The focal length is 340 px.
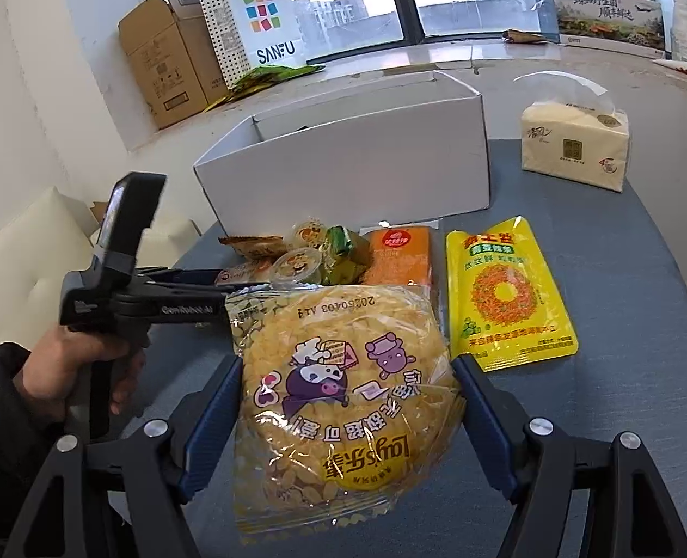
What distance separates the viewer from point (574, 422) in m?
0.148

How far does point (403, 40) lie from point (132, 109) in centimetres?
85.4

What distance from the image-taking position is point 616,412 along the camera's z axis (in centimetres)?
13.9

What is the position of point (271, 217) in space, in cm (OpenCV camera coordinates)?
(-7.5, -6.4, 33.9)

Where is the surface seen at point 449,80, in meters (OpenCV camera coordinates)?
(0.129, -0.239, 0.339)

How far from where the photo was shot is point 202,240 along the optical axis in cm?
43.9

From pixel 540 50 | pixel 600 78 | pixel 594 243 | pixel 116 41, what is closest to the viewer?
pixel 594 243

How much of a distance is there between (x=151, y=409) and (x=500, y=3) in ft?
3.877

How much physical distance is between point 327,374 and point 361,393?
1.3 centimetres

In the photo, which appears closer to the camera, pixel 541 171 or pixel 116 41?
pixel 541 171

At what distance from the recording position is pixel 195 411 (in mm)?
80

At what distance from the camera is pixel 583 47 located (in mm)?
465

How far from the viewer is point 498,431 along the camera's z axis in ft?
0.232

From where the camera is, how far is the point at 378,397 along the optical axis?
99 millimetres

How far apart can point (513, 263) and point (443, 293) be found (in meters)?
0.059

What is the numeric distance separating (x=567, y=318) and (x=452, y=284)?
91 millimetres

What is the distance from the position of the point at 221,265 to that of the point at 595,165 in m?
0.446

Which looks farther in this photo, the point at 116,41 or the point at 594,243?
the point at 116,41

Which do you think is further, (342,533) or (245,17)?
(245,17)

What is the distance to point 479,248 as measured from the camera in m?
0.236

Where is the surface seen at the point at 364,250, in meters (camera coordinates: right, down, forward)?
(0.017, -0.024, 0.275)

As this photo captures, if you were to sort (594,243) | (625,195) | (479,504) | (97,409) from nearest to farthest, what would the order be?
(479,504) → (97,409) → (594,243) → (625,195)

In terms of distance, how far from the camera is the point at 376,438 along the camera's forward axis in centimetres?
9.2
